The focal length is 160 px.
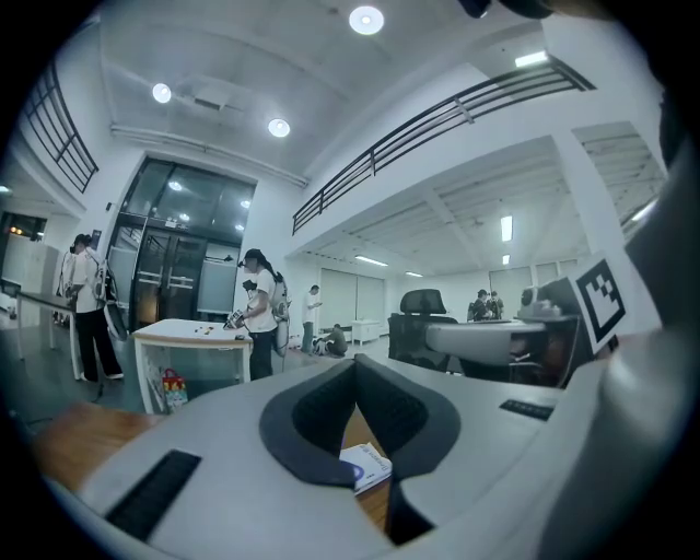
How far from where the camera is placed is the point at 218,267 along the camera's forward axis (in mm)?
3447

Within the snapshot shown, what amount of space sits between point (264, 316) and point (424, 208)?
8.890 feet

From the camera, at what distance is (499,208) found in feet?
6.683

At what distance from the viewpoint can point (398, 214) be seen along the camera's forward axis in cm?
270.8

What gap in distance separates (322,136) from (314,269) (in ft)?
12.147

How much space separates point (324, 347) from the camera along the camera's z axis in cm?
410.2

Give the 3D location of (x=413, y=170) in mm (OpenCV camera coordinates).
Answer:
(729, -1292, 1703)

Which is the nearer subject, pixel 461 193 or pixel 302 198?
pixel 461 193

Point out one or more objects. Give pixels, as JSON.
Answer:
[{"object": "pack", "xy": [370, 467]}]

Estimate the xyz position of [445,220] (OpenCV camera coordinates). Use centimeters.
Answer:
(145.2, -90.3, 231.2)

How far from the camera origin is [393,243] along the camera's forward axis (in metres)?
3.908

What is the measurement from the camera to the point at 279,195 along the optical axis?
436.1 centimetres

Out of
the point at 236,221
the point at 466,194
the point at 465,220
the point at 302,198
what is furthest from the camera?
the point at 302,198

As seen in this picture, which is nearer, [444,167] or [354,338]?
[444,167]

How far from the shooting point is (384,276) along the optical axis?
6.877 m

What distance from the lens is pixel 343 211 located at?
263.4 centimetres

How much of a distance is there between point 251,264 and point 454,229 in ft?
10.203

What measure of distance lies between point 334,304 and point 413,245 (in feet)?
10.134
